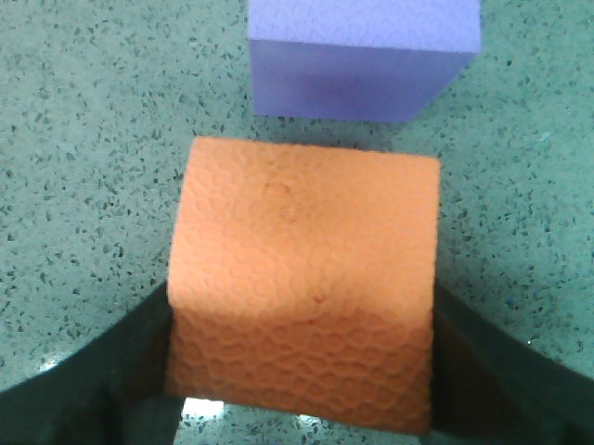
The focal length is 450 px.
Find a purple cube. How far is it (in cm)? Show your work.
Position in the image: (332, 59)
Opposite edges: (251, 60), (470, 60)
Apparent size = 470 - 251 = 219 px
Physical size ≈ 5.9 cm
Depth = focal length * physical size / apparent size = 450 * 5.9 / 219 = 12.1 cm
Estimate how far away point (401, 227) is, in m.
0.10
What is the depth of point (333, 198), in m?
0.10
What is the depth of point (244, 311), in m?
0.10
